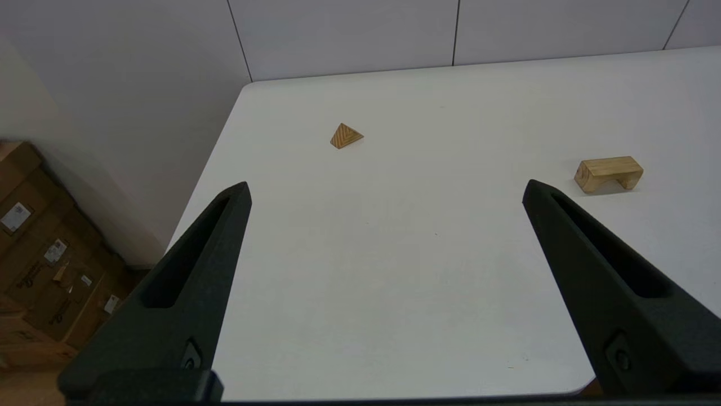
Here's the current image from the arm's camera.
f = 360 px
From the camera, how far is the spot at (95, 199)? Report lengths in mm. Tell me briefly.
The spot at (95, 199) has a depth from the camera of 982 mm.

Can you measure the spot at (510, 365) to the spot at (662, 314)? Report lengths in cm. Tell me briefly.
Between the spot at (510, 365) and the spot at (662, 314), the distance is 27.1 cm.

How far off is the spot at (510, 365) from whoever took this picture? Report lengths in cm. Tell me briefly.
The depth of the spot at (510, 365) is 30.7 cm.

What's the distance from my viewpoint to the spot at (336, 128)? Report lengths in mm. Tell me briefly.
The distance from the camera to the spot at (336, 128) is 579 mm.

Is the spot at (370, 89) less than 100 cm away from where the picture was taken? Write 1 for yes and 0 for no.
1

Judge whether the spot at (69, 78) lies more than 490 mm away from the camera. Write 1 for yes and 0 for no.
1

